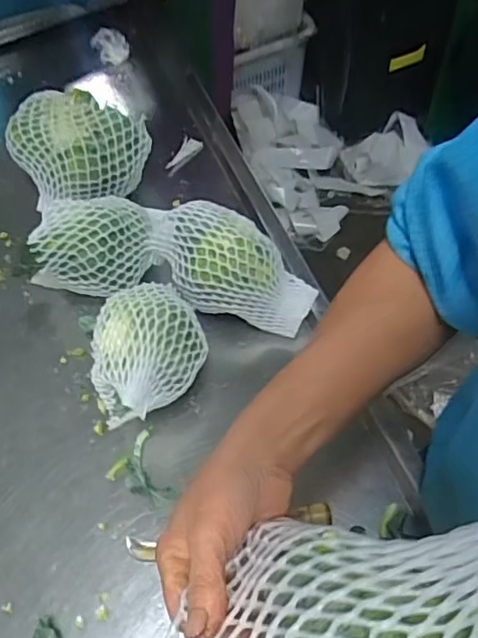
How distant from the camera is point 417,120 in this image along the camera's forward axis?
196.0cm

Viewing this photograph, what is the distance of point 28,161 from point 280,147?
1.22 meters

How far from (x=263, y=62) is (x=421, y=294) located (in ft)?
5.34

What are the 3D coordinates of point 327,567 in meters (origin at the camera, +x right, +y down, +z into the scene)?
(0.039, 0.110, 0.237)

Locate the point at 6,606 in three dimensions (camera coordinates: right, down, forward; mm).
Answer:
(-227, 280, 507)

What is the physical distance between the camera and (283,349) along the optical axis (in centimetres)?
67.8

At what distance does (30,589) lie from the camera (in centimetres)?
51.7

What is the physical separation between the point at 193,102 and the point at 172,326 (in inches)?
17.68

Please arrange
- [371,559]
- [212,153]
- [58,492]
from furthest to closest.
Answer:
[212,153] → [58,492] → [371,559]

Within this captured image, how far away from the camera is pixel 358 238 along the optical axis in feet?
5.70

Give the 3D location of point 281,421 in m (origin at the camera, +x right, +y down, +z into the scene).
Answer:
(0.026, 0.065, 0.345)

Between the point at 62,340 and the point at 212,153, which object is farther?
the point at 212,153

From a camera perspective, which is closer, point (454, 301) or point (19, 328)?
point (454, 301)

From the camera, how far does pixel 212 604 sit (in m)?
0.28

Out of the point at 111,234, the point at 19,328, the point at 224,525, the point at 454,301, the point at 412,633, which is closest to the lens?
the point at 412,633

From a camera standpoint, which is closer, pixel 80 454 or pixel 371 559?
pixel 371 559

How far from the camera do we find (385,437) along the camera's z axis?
0.56 metres

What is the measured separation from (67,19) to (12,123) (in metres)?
0.35

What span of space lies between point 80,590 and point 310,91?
182.8 cm

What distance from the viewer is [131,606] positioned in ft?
1.67

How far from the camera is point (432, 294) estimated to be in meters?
0.37

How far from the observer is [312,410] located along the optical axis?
35.0 cm

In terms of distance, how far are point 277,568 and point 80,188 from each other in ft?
1.91
